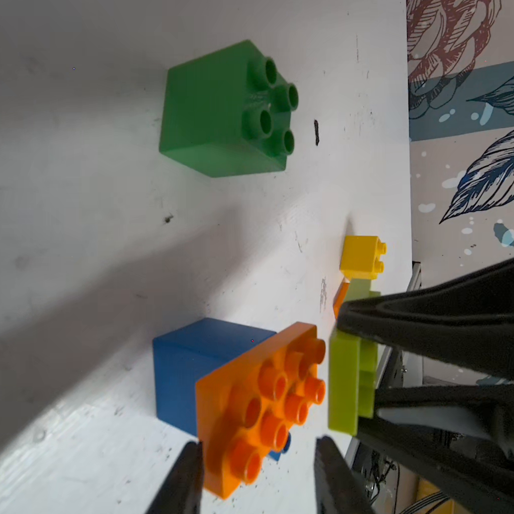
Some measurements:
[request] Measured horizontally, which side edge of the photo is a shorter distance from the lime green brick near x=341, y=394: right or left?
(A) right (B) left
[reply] A
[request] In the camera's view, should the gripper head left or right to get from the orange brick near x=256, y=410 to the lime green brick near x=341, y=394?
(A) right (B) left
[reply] A
